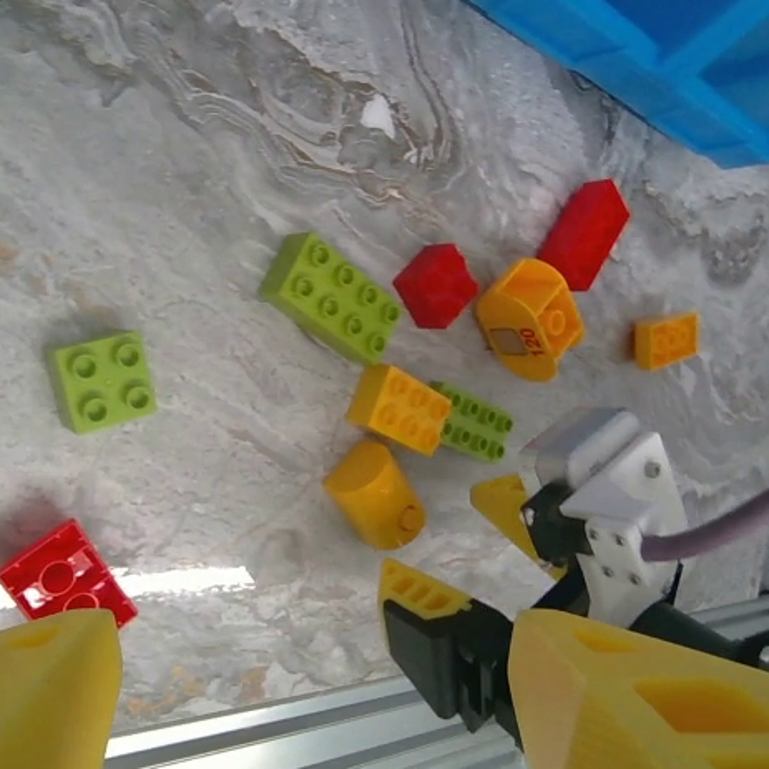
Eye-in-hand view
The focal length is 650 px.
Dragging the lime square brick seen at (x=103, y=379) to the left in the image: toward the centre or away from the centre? away from the centre
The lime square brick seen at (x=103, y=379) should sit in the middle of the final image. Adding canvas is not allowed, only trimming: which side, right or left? right
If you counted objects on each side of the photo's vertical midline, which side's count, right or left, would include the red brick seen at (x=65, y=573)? left
